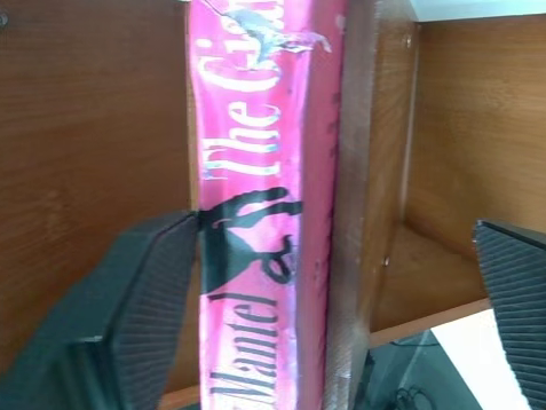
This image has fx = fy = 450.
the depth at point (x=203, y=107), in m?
~0.097 m

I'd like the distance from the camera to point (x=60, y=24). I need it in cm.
~19.7 cm

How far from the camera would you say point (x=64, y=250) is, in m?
~0.216 m

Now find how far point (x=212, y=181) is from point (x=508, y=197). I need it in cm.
~25.7 cm

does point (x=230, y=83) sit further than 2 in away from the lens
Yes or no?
yes

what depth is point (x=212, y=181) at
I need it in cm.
~9.9 cm

